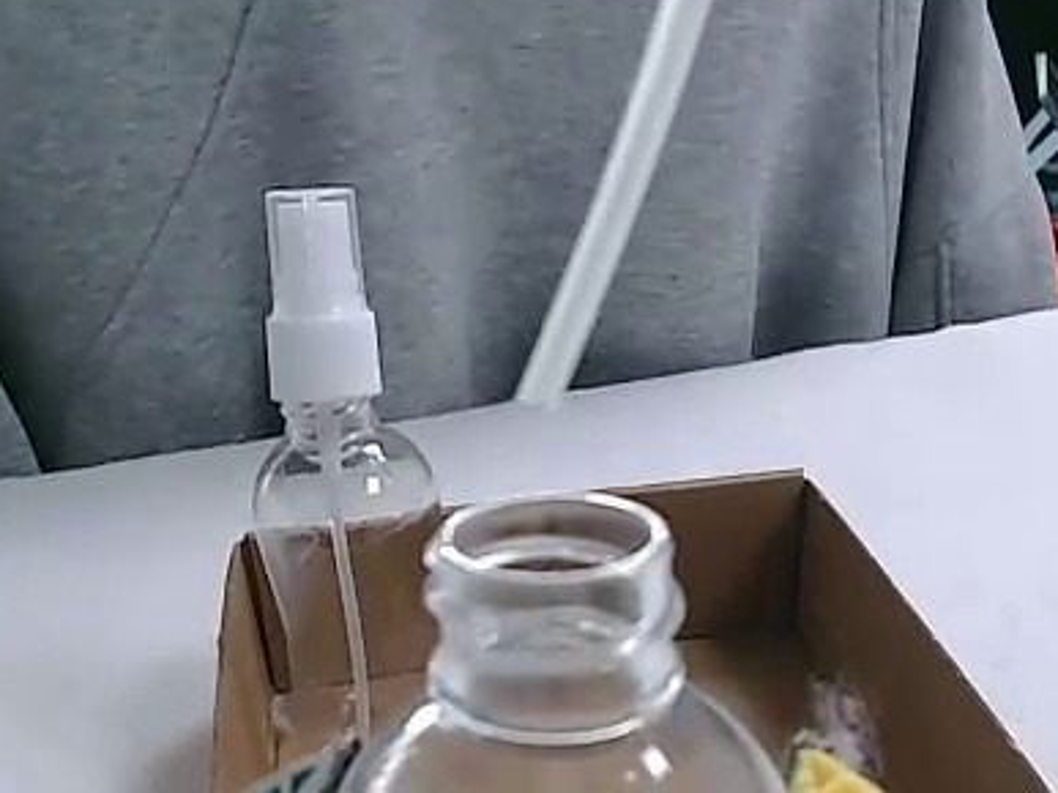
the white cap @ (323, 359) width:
0.7 inches.
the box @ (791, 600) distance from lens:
15.2 inches.
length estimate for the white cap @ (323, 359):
1.7 inches.
